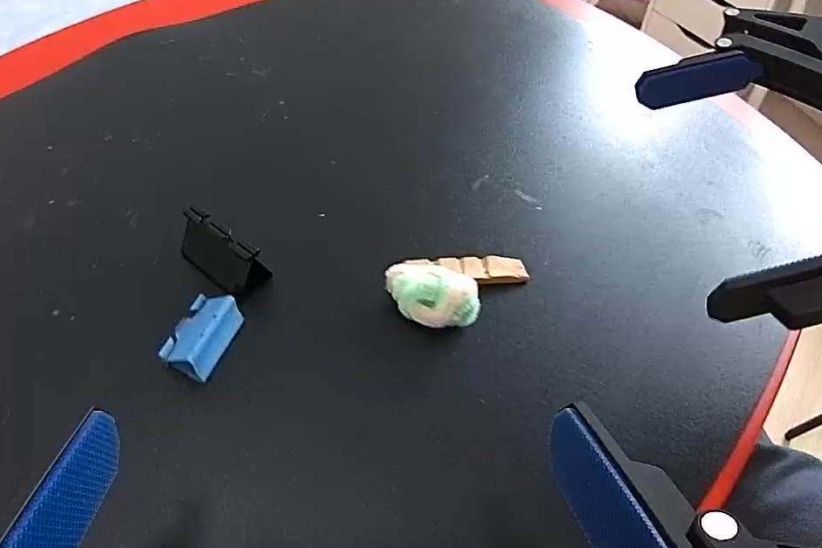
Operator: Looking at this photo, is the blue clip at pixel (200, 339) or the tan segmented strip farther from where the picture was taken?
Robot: The tan segmented strip.
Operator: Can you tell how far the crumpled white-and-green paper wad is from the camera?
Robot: 202mm.
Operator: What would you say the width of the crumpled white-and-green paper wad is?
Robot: 34mm.
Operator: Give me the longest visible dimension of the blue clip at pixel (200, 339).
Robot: 34mm.
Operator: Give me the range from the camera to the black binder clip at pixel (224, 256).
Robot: 212mm.
